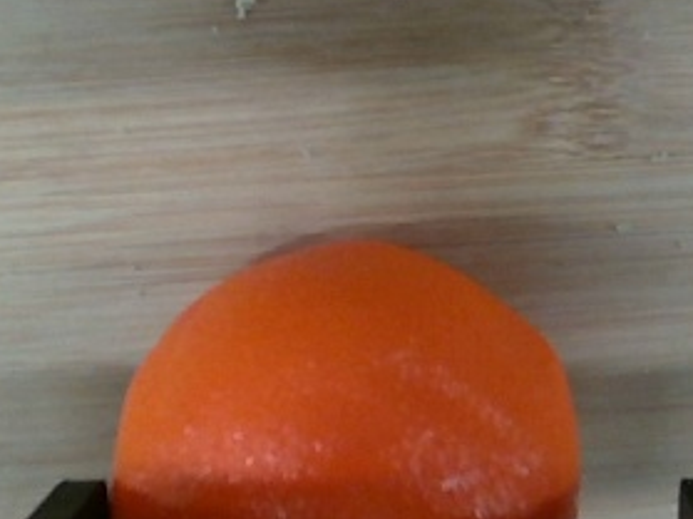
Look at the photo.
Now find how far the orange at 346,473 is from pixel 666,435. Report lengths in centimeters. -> Roughly 8.6 centimeters in a straight line.
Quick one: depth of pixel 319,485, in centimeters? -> 13.7 centimeters.
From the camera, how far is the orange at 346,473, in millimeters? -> Close to 136 millimeters.
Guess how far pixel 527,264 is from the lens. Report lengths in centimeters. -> It's roughly 17.8 centimeters from the lens.
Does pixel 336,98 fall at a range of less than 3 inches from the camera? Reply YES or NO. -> NO
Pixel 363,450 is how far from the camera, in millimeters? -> Somewhere near 136 millimeters.
